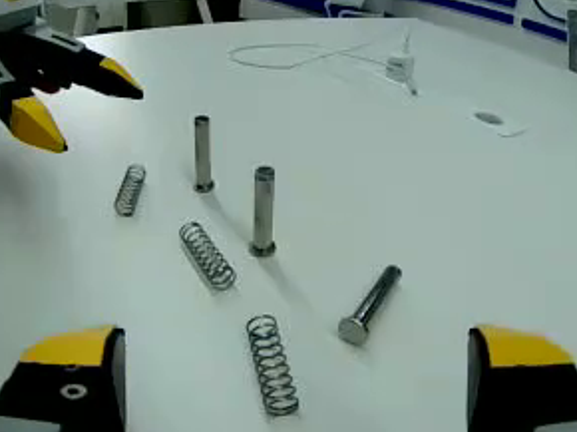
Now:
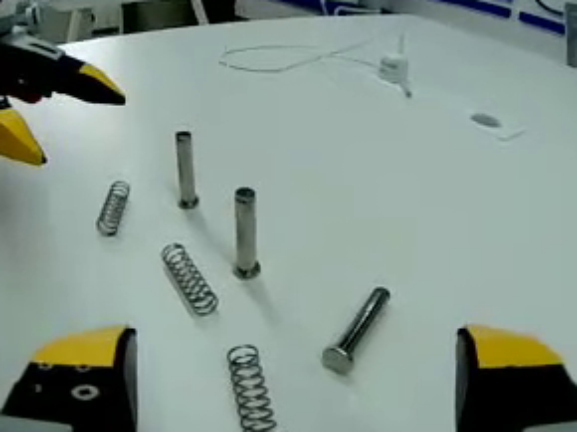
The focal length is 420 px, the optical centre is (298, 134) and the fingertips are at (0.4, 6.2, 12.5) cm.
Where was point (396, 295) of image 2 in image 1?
[405, 274]
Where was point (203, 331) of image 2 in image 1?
[221, 305]
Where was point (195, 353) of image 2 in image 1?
[213, 325]
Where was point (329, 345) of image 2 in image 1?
[345, 317]
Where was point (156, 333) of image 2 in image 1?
[170, 310]
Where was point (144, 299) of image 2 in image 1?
[159, 277]
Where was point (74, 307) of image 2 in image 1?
[89, 286]
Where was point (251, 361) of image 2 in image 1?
[270, 331]
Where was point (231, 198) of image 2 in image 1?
[251, 176]
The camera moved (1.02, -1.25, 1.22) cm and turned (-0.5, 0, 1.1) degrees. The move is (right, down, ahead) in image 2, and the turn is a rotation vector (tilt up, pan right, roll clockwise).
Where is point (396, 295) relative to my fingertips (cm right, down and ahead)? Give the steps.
In image 1: (405, 274)
Lens distortion: too large to triangulate
Depth by eye: about 23.6 cm
Right of the camera: about 6.0 cm
Down from the camera: about 9.7 cm
Offset = (right, down, depth) - fingertips = (6.0, 9.7, 23.6) - (0.4, 6.2, 12.5) = (5.6, 3.5, 11.1) cm
Would the fingertips close on that exact spot? no
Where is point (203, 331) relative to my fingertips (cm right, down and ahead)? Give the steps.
In image 1: (221, 305)
Lens distortion: too large to triangulate
Depth by eye: about 20.5 cm
Right of the camera: about -5.1 cm
Down from the camera: about 10.6 cm
Offset = (right, down, depth) - fingertips = (-5.1, 10.6, 20.5) - (0.4, 6.2, 12.5) = (-5.5, 4.4, 8.0) cm
Would the fingertips close on that exact spot? no
